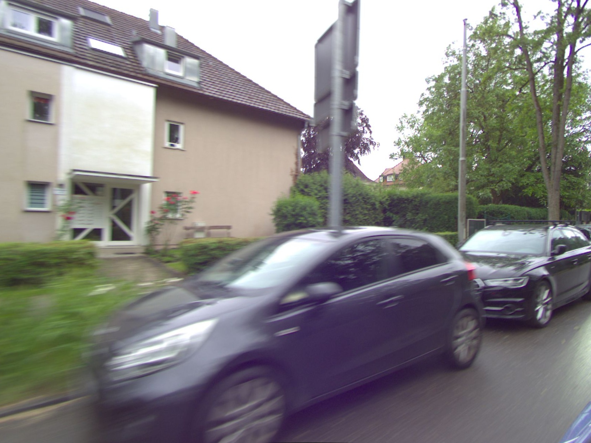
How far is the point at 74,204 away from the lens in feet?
35.4

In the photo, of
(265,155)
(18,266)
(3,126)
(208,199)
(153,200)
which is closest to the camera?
(18,266)

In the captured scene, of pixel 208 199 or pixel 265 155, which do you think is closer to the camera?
pixel 208 199

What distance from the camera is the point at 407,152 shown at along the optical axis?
4124cm

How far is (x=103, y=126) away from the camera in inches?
493

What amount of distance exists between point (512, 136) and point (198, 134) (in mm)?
21892

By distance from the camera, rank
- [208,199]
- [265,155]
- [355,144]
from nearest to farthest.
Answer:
[208,199], [265,155], [355,144]

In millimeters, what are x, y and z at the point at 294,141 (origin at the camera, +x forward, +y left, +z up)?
(17849, 33, 3777)

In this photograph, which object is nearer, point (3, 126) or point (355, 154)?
point (3, 126)

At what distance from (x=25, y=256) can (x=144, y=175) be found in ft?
16.1

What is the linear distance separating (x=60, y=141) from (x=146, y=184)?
2.85 m

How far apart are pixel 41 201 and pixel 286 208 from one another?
8200 millimetres

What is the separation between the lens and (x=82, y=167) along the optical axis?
479 inches

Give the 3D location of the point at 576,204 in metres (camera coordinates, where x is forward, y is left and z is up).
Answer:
(28.94, -22.89, 1.32)

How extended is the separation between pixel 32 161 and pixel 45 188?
0.87 meters

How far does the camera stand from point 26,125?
37.0 ft

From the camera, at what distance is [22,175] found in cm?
1124

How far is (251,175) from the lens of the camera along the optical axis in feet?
54.1

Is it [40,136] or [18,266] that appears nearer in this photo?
[18,266]

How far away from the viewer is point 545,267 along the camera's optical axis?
5.29 metres

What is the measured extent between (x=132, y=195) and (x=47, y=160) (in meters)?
2.70

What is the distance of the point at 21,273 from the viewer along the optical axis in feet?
22.8

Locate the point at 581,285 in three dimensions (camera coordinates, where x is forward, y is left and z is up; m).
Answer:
(6.18, -4.96, -1.08)
